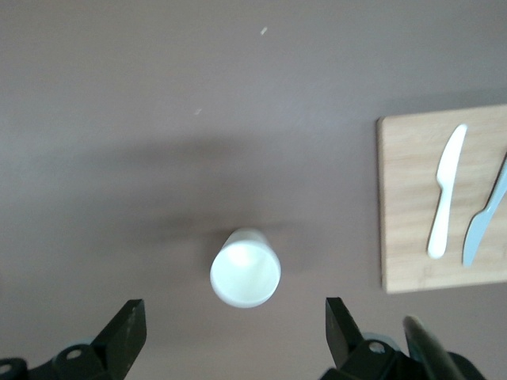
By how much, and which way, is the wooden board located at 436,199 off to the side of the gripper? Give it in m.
Right by 0.251 metres.
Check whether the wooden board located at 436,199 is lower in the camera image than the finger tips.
No.
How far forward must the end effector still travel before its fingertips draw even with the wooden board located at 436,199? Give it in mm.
239 millimetres.
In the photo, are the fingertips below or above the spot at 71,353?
Above.
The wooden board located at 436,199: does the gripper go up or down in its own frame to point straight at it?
Up.
